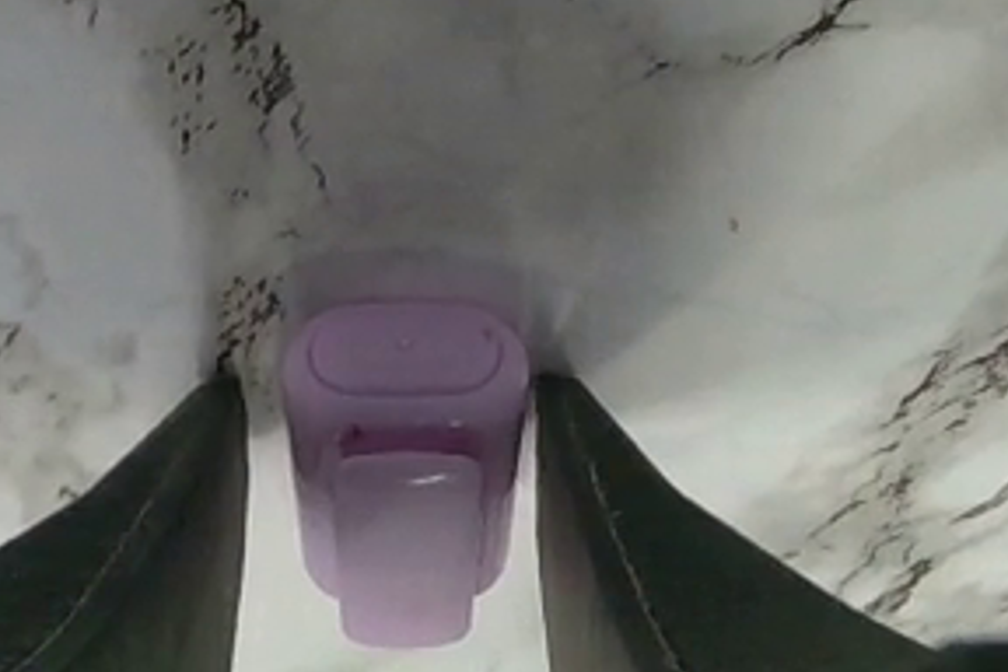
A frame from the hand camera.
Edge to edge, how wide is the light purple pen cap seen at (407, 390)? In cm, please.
2.2 cm.
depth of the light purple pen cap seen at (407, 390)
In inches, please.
5.1 in.
